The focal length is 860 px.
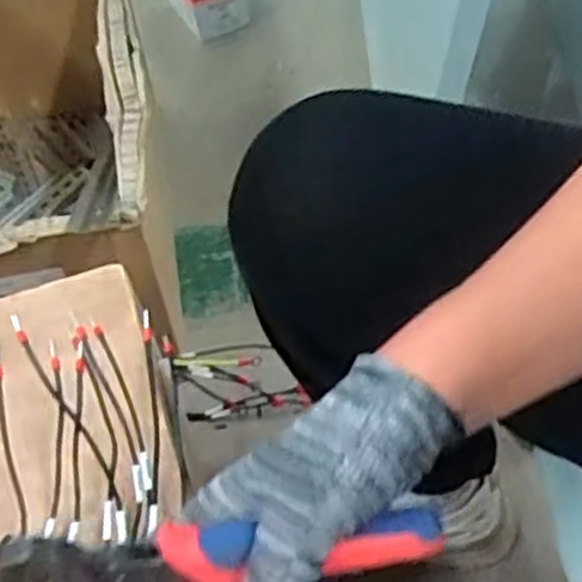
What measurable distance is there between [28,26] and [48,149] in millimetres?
145

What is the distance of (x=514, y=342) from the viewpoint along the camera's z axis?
0.346 m

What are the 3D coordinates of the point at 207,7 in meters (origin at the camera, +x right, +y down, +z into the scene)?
(-0.112, -0.382, 1.210)

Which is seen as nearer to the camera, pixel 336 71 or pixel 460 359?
pixel 460 359

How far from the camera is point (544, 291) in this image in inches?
13.70

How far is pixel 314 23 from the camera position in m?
1.356

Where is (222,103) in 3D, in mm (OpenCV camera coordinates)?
(-96, -267, 1267)

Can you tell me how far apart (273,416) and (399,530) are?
540 mm

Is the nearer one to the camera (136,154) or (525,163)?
(525,163)

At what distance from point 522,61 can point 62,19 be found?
60.0 cm

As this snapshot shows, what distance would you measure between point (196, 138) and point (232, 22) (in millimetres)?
169

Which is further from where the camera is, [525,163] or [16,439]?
[16,439]

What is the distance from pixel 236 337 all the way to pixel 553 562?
407 millimetres

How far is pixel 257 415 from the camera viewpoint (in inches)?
34.13

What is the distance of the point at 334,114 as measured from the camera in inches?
17.66

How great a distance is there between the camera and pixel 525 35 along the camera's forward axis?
1175 millimetres

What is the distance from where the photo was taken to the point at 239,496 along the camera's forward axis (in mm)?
338

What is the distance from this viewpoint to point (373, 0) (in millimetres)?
1393

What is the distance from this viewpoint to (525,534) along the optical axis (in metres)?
0.750

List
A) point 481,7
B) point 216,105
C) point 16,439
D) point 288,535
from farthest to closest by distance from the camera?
point 216,105 > point 481,7 > point 16,439 > point 288,535

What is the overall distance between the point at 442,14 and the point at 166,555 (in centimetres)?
126.2

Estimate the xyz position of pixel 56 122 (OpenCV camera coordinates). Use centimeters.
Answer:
(-29.3, -21.0, 111.9)

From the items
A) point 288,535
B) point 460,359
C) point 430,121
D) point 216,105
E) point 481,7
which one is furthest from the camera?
point 216,105
